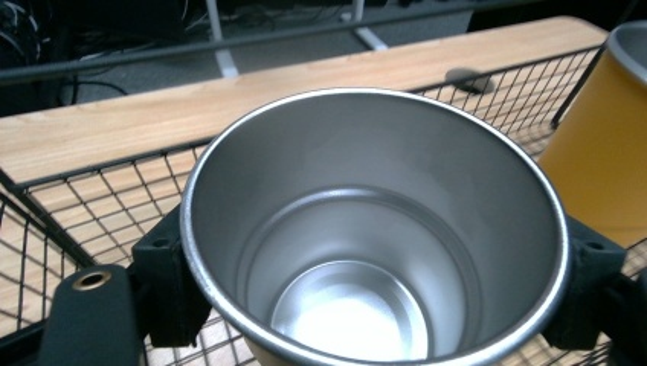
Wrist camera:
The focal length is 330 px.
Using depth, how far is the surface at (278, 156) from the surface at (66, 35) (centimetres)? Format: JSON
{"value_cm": 176.6}
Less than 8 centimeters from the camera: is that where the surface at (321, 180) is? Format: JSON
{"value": false}
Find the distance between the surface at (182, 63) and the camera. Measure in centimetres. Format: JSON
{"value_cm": 146.3}
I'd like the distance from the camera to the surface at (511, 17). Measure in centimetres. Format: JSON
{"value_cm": 121.1}
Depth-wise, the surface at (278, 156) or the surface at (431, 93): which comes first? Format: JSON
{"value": "surface at (278, 156)"}
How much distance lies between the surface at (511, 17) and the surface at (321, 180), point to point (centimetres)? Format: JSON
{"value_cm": 144.0}
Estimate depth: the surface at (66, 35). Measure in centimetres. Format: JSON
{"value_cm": 136.8}
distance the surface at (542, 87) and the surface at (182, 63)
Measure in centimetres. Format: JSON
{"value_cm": 147.7}
